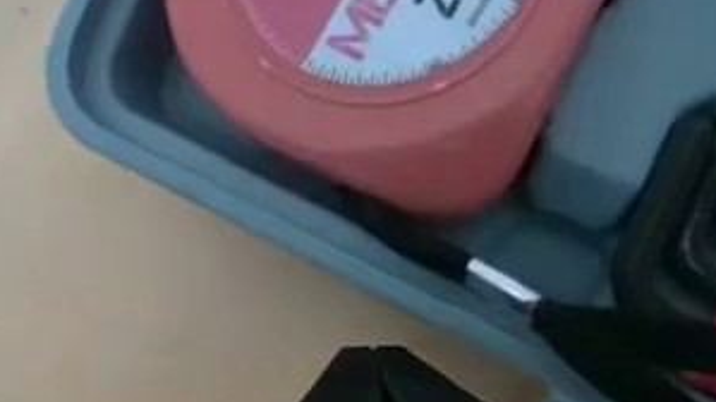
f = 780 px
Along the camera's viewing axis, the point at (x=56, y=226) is 136mm out.
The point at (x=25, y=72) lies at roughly 141mm from the camera.
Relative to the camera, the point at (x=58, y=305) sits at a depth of 134mm.
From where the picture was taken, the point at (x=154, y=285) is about 132mm away.
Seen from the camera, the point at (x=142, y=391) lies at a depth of 130mm.
